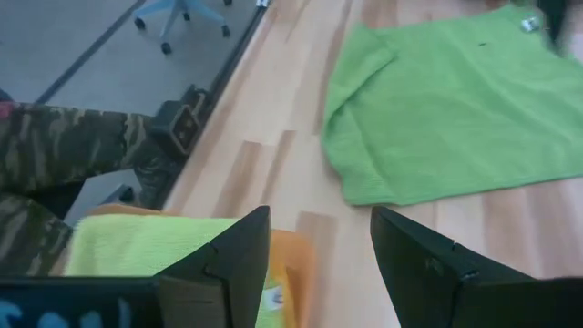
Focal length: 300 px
**Relative to the cloth seen at (x=454, y=113), is the camera's pointing error a leftward one?**
Yes.

**Which side of the frame, right or left, holds the cloth seen at (x=454, y=113)?**
Right.

